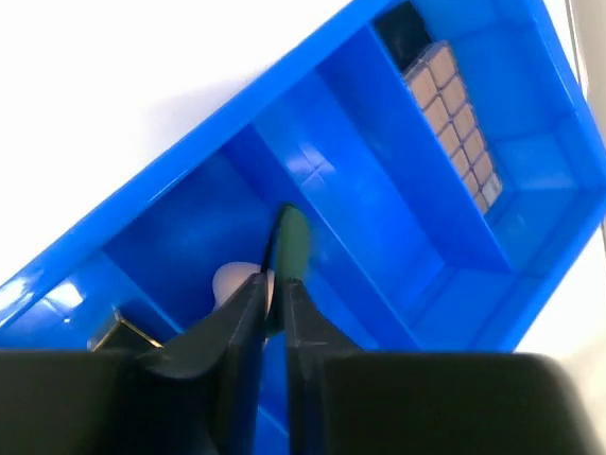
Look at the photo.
With the spot at pixel column 122, row 63 as zero, what's the depth of the spot at pixel column 448, row 185? I need it in cm. Use a full sentence.
Relative to the camera, the spot at pixel column 448, row 185 is deeper than the spot at pixel column 122, row 63 by 4 cm.

Compute the depth difference, the spot at pixel column 219, row 292 minus the spot at pixel column 231, row 337. I need it in cm. Use a full sentence.
Taking the spot at pixel column 231, row 337 as the reference, the spot at pixel column 219, row 292 is farther away by 12 cm.

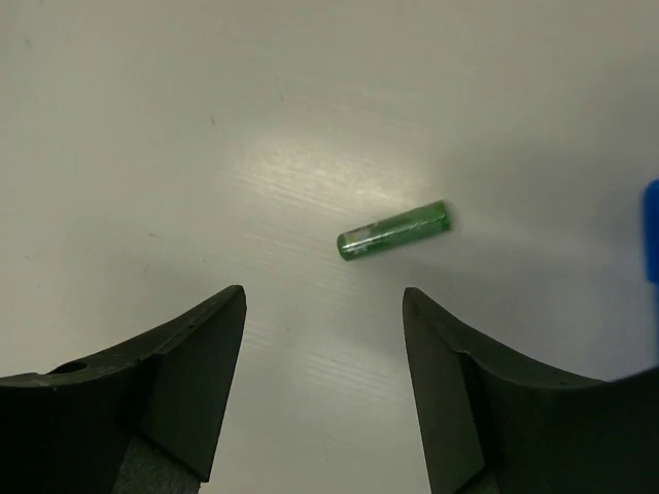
With the spot at pixel column 547, row 287 as zero, what's the depth of the spot at pixel column 89, row 118? I need it in cm. Use a full sentence.
Relative to the camera, the spot at pixel column 89, row 118 is deeper than the spot at pixel column 547, row 287 by 7 cm.

Compute the depth difference, the spot at pixel column 241, row 279 minus the spot at pixel column 561, row 150. I need it in cm. Use a full sentence.
Taking the spot at pixel column 561, row 150 as the reference, the spot at pixel column 241, row 279 is farther away by 6 cm.

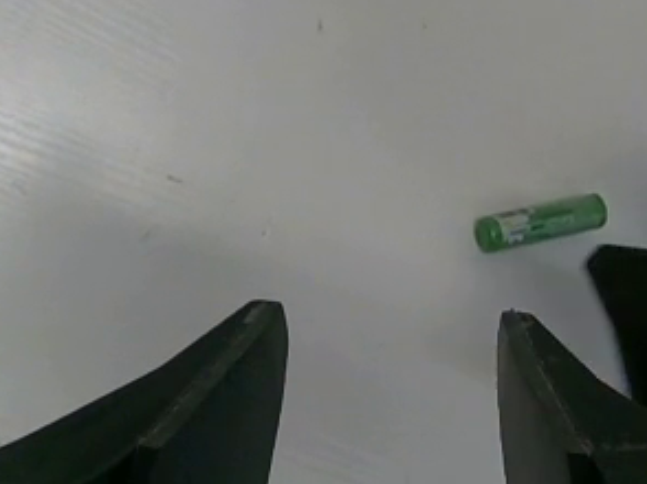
Compute the depth difference, the spot at pixel column 489, row 174 minus the spot at pixel column 192, row 460. I need it in cm. Use a full sentence.
Taking the spot at pixel column 192, row 460 as the reference, the spot at pixel column 489, row 174 is farther away by 33 cm.

